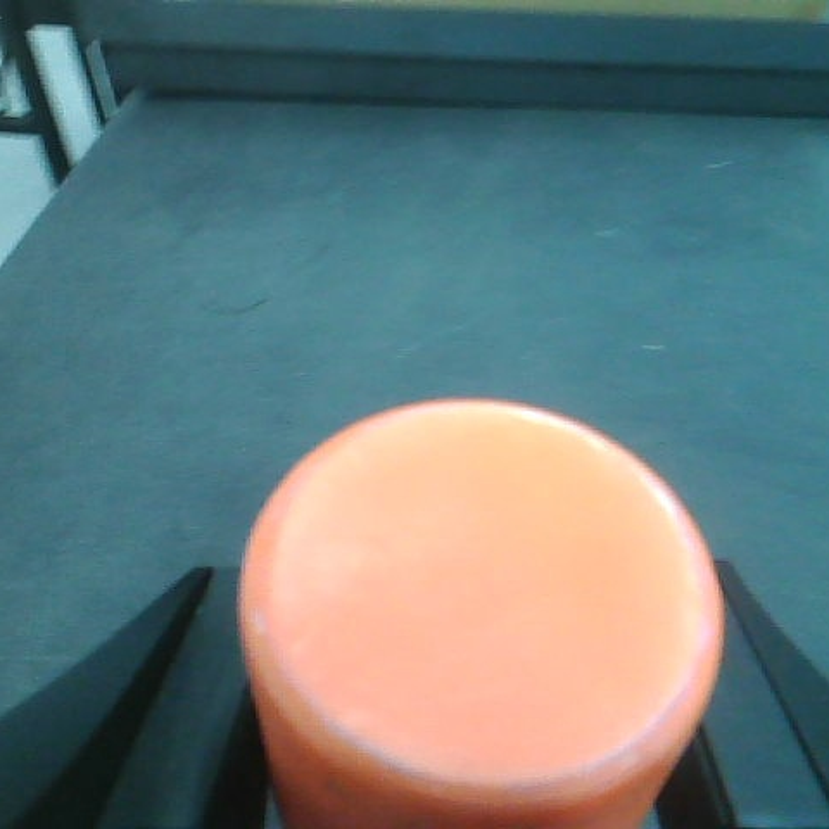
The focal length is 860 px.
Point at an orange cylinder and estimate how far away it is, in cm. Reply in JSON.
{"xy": [482, 589], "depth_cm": 8.2}
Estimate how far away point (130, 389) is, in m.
0.48
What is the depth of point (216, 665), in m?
0.09
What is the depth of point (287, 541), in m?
0.09
